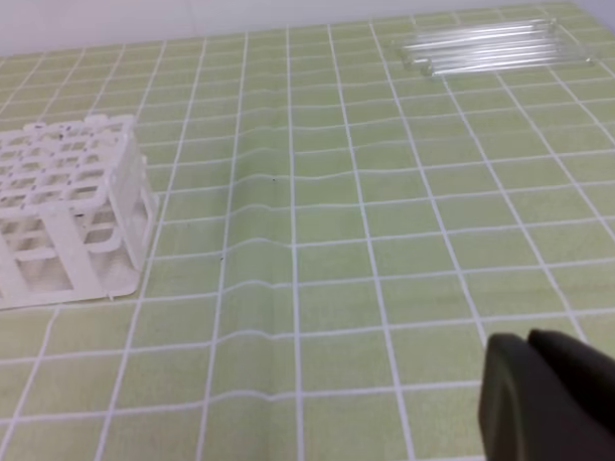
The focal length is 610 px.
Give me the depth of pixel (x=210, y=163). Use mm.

409

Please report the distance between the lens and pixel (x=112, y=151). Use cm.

31.0

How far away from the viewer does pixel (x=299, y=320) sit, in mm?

282

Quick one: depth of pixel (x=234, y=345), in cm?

27.0

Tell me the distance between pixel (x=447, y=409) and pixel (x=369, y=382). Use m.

0.032

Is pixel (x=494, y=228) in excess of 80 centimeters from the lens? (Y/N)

N

